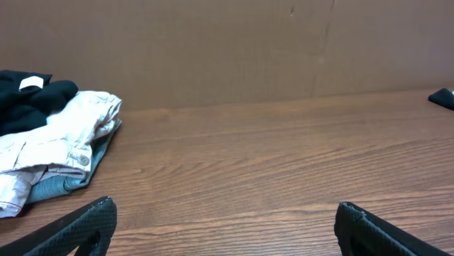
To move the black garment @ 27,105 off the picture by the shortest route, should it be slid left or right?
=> left
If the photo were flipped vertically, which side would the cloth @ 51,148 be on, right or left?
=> left
